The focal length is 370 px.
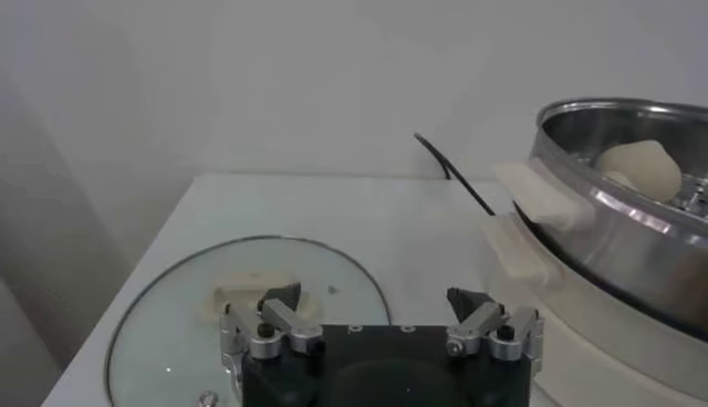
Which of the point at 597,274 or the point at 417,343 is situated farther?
the point at 597,274

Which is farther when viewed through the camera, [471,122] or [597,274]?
[471,122]

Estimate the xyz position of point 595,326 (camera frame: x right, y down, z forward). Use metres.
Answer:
(0.184, 0.093, 0.276)

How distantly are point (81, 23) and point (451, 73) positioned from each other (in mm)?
545

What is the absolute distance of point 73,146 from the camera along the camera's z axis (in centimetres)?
60.2

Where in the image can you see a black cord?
[472, 192]

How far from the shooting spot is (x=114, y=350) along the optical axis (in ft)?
1.141

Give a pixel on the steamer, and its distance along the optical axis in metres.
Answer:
[620, 237], 0.244 metres

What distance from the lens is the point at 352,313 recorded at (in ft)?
1.321

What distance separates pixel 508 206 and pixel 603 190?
15.27 inches

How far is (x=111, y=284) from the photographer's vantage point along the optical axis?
766 mm

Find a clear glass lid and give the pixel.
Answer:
(167,322)

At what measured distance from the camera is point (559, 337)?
1.007 feet

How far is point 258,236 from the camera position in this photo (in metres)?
0.495

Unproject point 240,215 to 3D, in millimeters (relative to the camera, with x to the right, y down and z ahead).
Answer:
(-173, 15, 545)

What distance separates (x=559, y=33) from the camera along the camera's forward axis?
1.788 feet

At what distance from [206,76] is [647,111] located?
58.0 cm

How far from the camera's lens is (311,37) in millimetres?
533

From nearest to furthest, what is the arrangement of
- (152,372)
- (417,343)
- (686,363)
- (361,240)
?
1. (417,343)
2. (686,363)
3. (152,372)
4. (361,240)

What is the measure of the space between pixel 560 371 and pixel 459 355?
0.227m
